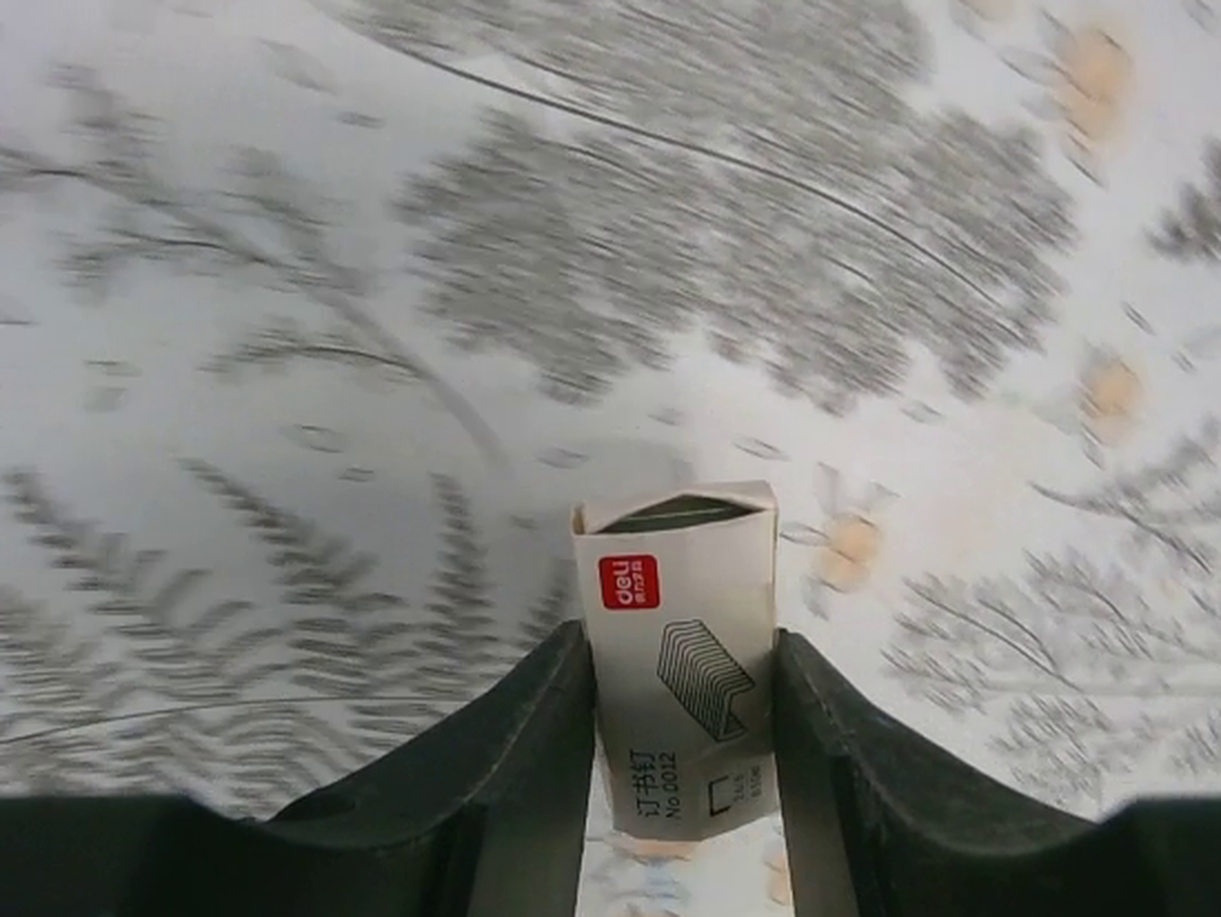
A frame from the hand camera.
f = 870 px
Q: Before I do anything, I need to know how wide the small whitish packet seen at 673,565 is. In centimetres, please. Digits only.
A: 2.7
Q: Find the distance between the small whitish packet seen at 673,565 and the camera. In centimetres, please. Digits only.
A: 12.6
